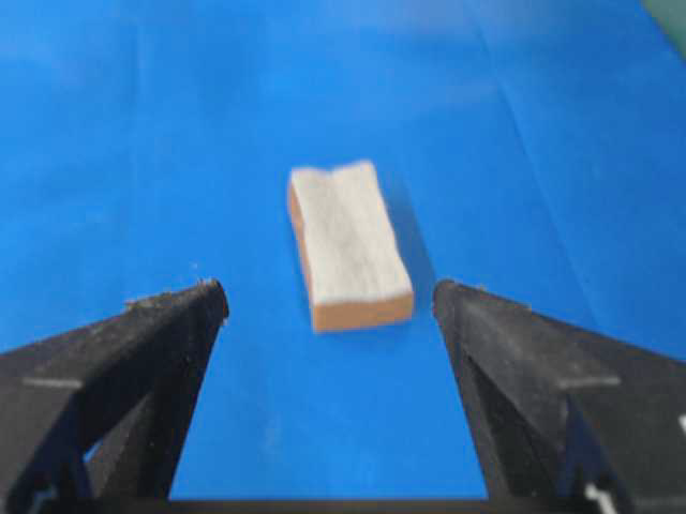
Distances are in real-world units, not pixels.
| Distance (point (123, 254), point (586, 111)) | 35.4 cm. |
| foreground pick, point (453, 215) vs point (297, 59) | Point (453, 215). |
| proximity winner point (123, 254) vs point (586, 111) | Point (123, 254). |
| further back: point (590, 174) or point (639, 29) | Point (639, 29). |
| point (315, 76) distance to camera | 55.5 cm. |
